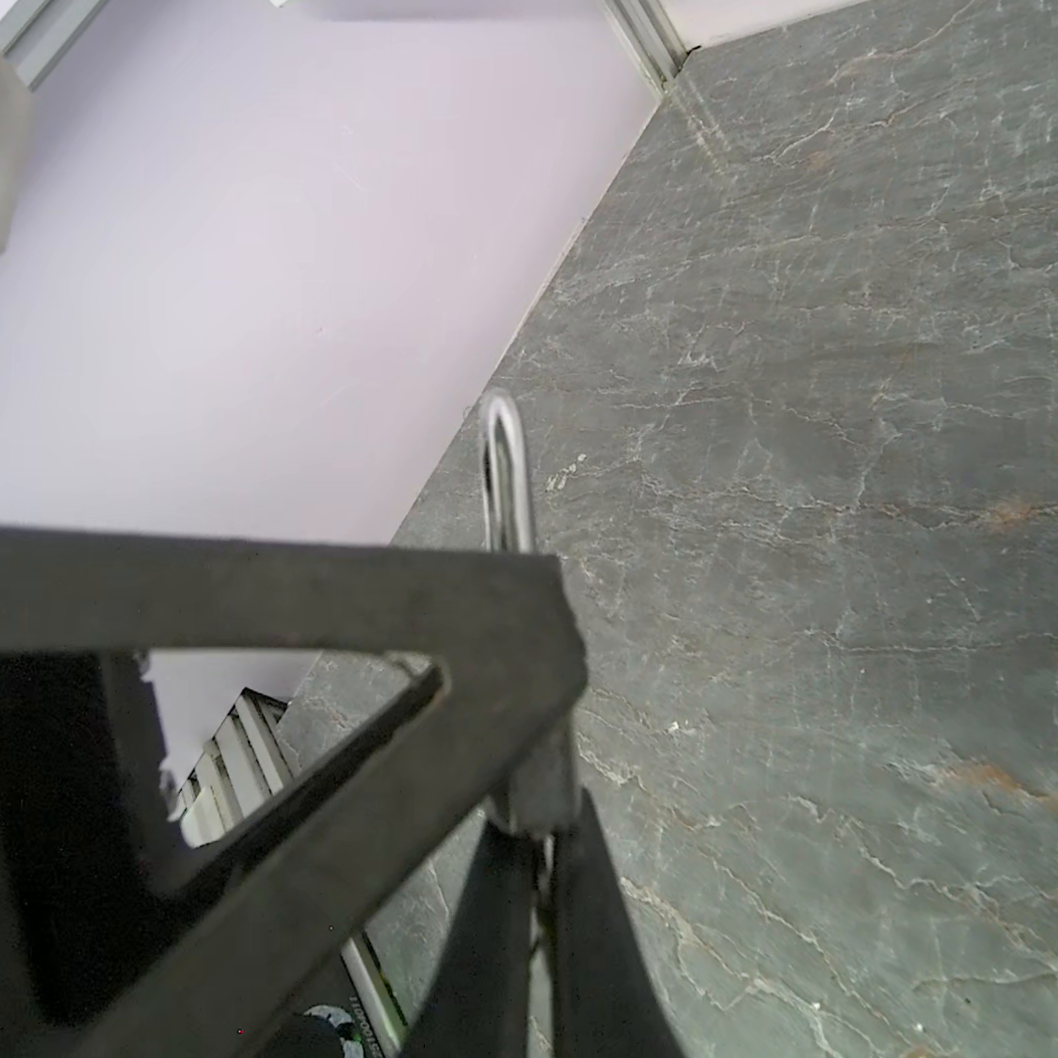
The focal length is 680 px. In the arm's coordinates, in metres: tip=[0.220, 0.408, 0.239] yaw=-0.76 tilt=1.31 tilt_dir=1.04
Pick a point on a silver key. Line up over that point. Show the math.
Silver key: pixel (548, 855)
Spot straight below the gripper: (528, 828)
Gap right in the image ≈ 0.010 m
Gap up in the image ≈ -0.006 m
Image right, in the arm's axes = (cos(yaw), sin(yaw)) = (cos(-0.76), sin(-0.76)) = (0.725, -0.689)
Image up, in the arm's axes = (-sin(yaw), cos(yaw)) = (0.689, 0.725)
Move = gap right × image right + gap up × image up = 0.010 × (0.725, -0.689) + (-0.006) × (0.689, 0.725) = (0.003, -0.011) m
Target = tip + move = (0.220, 0.408) + (0.003, -0.011) = (0.223, 0.397) m
Length of the move = √(0.003² + (-0.011)²) = 0.011 m
Already lined up (within 0.02 m)? 0.011 < 0.02, so yes
